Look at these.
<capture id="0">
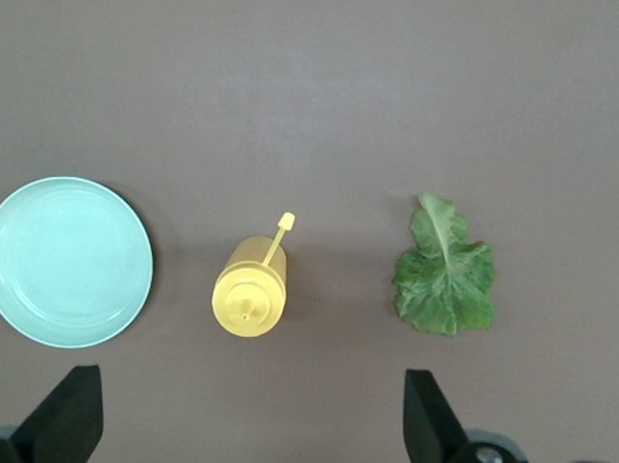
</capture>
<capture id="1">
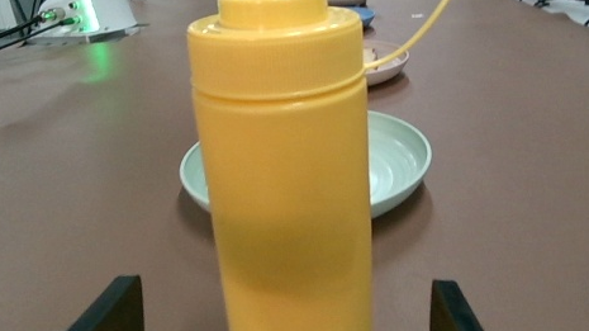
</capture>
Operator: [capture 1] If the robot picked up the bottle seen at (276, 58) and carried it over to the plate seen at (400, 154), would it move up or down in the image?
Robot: down
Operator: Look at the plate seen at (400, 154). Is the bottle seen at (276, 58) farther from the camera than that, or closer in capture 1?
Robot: closer
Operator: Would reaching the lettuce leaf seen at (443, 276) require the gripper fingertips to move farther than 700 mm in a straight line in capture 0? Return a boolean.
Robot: False
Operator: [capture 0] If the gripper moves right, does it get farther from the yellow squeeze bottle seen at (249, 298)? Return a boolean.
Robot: True
